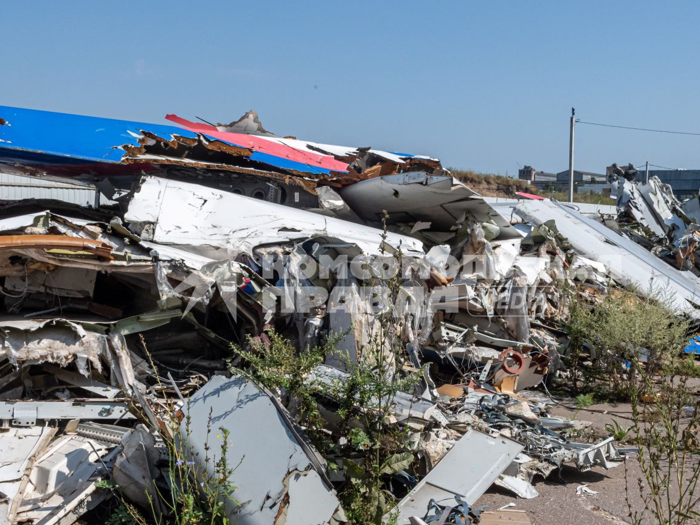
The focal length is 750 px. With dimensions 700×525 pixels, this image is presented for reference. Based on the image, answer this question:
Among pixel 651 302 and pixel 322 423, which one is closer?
pixel 322 423

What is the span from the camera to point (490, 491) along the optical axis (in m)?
4.76

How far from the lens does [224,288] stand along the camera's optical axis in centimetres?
579

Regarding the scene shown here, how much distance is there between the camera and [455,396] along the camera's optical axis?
6.19m

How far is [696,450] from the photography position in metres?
3.63

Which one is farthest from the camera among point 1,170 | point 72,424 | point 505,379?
point 1,170

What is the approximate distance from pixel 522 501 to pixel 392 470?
3.53 ft

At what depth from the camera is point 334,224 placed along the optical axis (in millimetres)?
7325

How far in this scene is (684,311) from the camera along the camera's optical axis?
9.53 meters

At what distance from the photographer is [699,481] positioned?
15.9 ft

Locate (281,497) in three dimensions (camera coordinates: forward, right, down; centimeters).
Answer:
(361, -33, 114)

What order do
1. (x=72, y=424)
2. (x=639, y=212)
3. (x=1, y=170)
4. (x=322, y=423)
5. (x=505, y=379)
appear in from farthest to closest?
(x=639, y=212)
(x=1, y=170)
(x=505, y=379)
(x=72, y=424)
(x=322, y=423)

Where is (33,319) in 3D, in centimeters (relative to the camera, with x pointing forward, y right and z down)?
(560, -231, 42)

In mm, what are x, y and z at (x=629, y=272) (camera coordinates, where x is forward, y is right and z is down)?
(10673, 4061, 151)

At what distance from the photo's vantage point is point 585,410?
681 centimetres

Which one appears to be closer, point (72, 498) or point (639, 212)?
point (72, 498)

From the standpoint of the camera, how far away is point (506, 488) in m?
4.71

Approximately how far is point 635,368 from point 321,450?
3.67 metres

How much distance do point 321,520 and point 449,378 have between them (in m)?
3.66

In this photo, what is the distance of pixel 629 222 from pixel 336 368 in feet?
35.9

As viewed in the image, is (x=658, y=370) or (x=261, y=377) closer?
(x=261, y=377)

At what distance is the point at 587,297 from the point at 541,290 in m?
0.65

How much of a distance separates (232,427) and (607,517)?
2.32m
